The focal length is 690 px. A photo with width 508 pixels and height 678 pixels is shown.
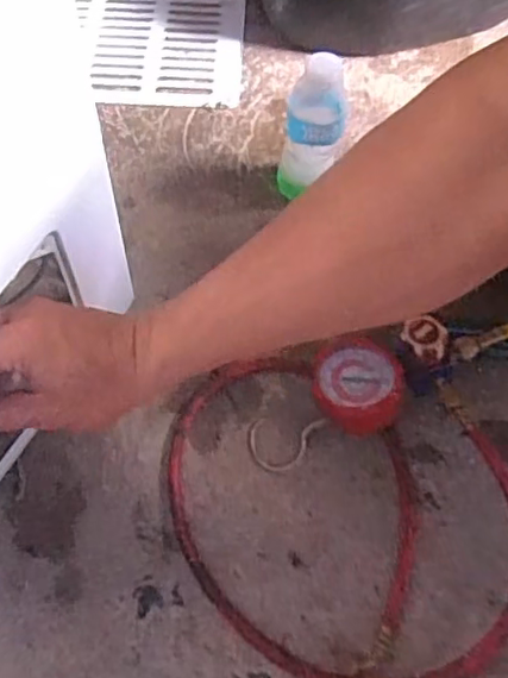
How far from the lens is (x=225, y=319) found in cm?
39.7

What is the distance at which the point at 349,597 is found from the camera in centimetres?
61.0

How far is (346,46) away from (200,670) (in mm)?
633

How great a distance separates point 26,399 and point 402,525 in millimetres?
351

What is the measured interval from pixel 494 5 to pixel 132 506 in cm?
65.6

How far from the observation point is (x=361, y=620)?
0.604 metres

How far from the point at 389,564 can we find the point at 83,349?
13.33 inches

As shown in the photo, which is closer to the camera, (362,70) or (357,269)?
(357,269)

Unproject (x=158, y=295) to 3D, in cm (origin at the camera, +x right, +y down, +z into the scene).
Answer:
(-9.5, -4.6, 67.0)

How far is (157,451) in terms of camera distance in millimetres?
642

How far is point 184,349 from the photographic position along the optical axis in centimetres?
40.1

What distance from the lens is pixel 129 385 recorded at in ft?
1.348

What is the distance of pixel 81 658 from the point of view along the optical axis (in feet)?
1.921

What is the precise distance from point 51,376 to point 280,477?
0.957 ft

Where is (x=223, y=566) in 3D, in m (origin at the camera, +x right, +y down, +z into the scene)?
(-0.032, 0.173, 0.613)

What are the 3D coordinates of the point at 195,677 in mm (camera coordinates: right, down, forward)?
(-52, 243, 591)

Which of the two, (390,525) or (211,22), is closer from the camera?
(390,525)

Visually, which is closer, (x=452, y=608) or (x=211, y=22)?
(x=452, y=608)

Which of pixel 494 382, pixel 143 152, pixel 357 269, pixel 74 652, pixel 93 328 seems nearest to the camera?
pixel 357 269

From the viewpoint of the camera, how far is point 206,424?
0.653 metres

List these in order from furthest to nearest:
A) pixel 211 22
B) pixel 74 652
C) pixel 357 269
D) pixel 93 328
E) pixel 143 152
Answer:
pixel 211 22, pixel 143 152, pixel 74 652, pixel 93 328, pixel 357 269

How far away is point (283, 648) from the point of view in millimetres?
595

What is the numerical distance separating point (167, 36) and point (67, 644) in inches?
26.35
